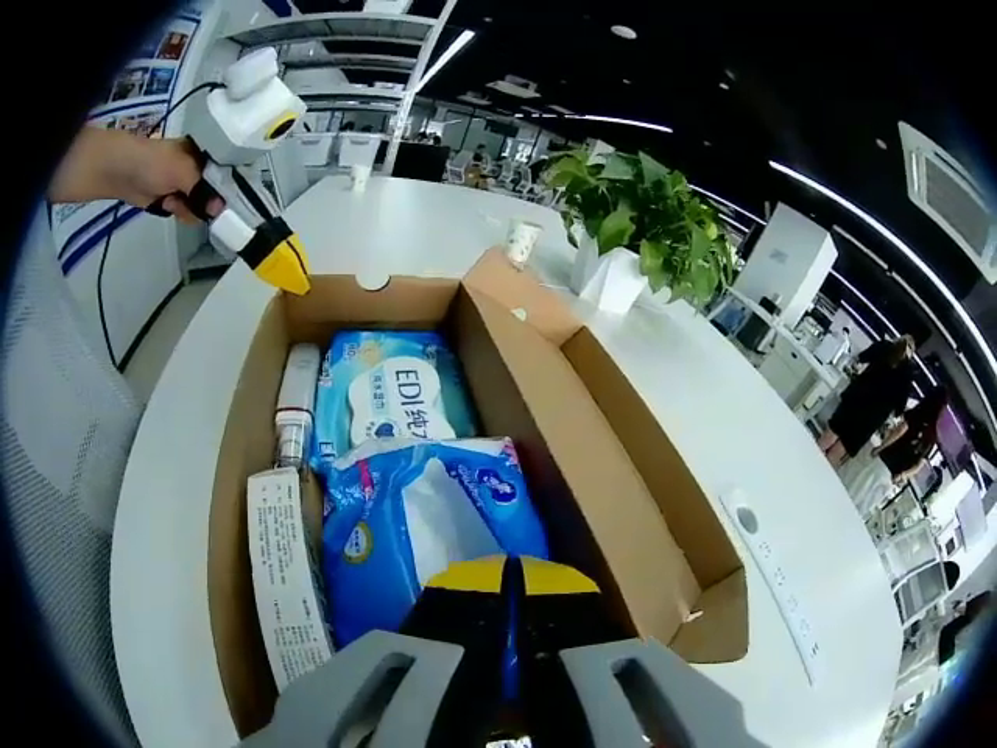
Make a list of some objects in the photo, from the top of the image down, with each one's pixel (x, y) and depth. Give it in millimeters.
1. paper cup: [360, 175], 801 mm
2. green potted plant: [633, 222], 436 mm
3. paper cup: [522, 234], 594 mm
4. brown cardboard box: [346, 289], 227 mm
5. blue tissue pack: [373, 384], 229 mm
6. blue tissue pack: [398, 513], 126 mm
7. white small box: [288, 596], 90 mm

